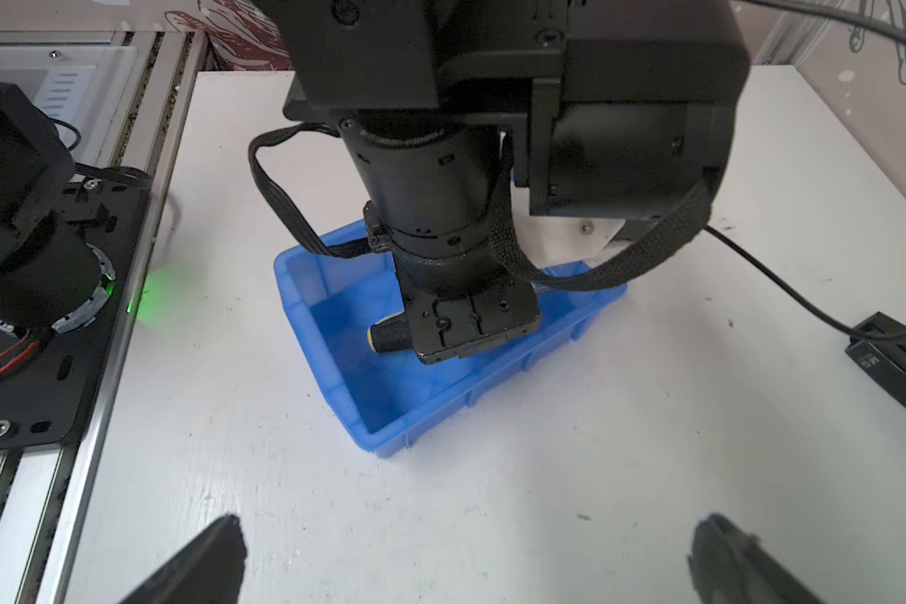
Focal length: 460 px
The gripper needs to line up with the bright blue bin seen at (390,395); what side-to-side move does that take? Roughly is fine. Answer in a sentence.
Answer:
It comes to 0.05m to the left.
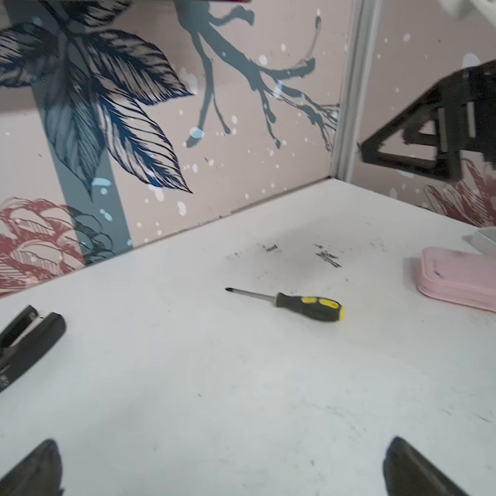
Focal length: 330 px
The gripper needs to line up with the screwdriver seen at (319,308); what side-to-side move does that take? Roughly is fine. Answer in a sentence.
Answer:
It comes to 0.13m to the right.
